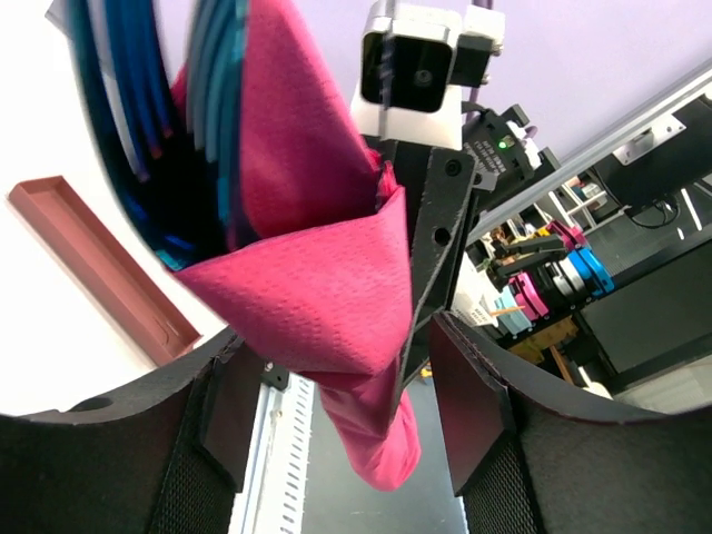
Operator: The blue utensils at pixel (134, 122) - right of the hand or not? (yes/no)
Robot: No.
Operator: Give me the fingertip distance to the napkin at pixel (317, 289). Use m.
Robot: 0.065 m.
